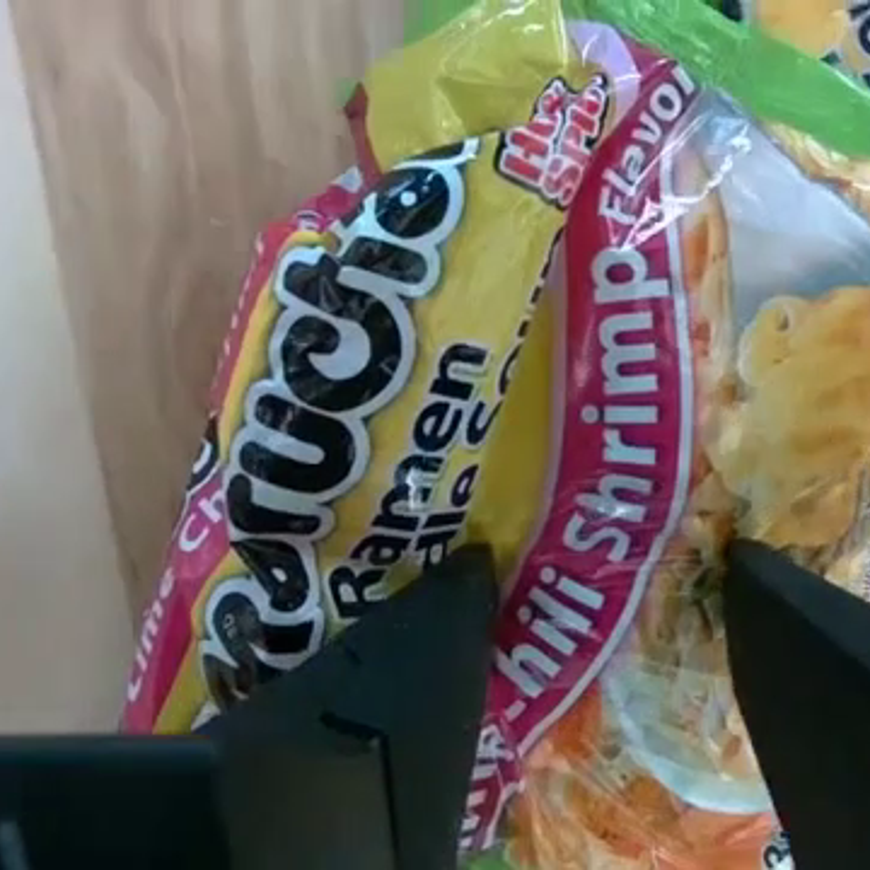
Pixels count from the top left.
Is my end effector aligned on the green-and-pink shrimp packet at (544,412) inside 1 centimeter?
No.
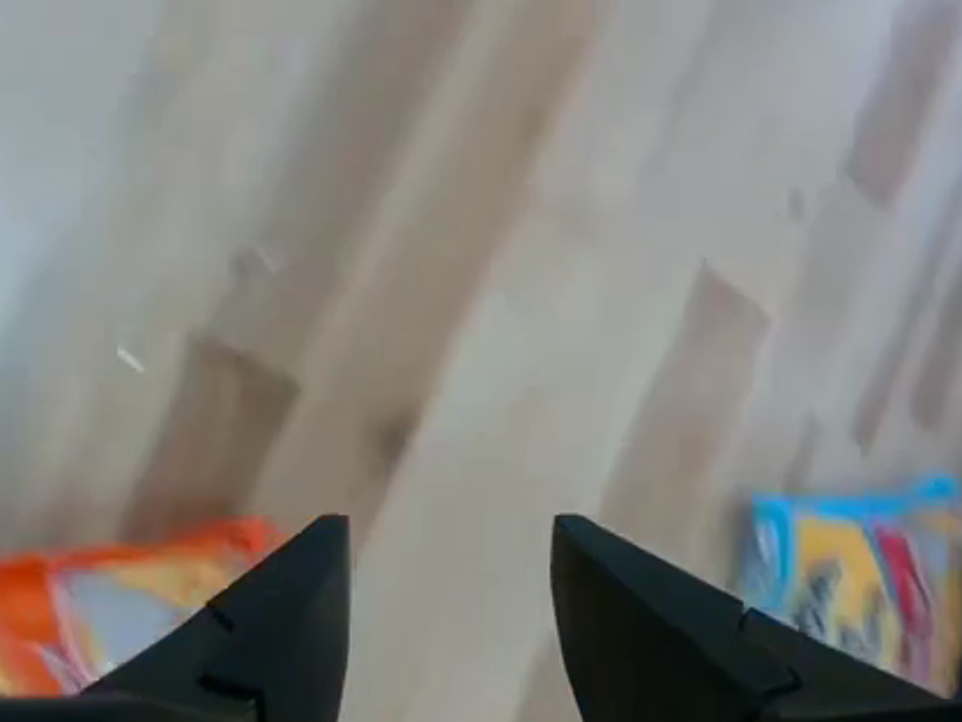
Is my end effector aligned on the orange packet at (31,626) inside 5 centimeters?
No.
